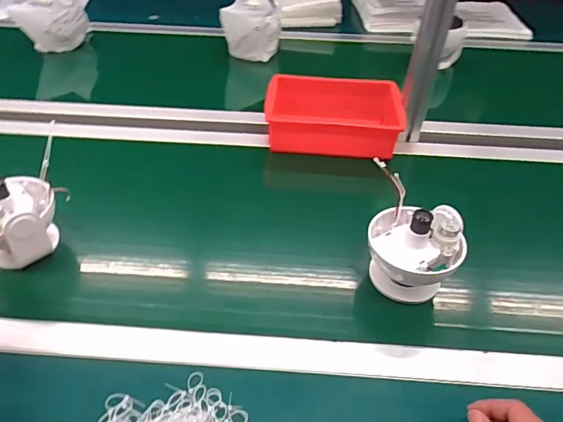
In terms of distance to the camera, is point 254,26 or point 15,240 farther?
point 254,26

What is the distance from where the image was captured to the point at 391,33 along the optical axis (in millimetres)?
1195

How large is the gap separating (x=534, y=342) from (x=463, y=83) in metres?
1.147

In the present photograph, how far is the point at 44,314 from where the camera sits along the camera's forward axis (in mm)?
653

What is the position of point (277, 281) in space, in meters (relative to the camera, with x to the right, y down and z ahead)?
(-0.005, 0.094, 0.607)

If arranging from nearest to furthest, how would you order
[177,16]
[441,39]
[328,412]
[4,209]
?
[328,412]
[4,209]
[441,39]
[177,16]

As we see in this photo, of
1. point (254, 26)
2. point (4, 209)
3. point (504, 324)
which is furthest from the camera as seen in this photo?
point (254, 26)

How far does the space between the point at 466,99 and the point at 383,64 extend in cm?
47.4

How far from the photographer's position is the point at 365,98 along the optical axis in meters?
0.877

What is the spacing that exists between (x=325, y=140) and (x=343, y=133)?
33mm

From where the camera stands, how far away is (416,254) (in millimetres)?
557

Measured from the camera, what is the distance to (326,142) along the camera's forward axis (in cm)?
81.1

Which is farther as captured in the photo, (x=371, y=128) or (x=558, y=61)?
(x=558, y=61)

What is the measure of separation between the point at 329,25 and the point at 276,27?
9.30 inches

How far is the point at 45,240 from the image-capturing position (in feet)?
1.936

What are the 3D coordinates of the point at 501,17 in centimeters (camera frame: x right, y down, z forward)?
(59.3, -52.3, 125.3)

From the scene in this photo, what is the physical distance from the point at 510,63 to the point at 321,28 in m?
0.648

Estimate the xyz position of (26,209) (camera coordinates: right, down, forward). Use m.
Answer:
(-0.339, -0.003, 0.599)

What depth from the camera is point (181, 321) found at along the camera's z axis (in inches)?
28.40

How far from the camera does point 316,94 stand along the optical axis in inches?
34.50

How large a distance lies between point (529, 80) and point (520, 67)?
5.2cm

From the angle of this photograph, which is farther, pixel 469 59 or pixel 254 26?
pixel 469 59

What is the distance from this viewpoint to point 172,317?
2.343ft
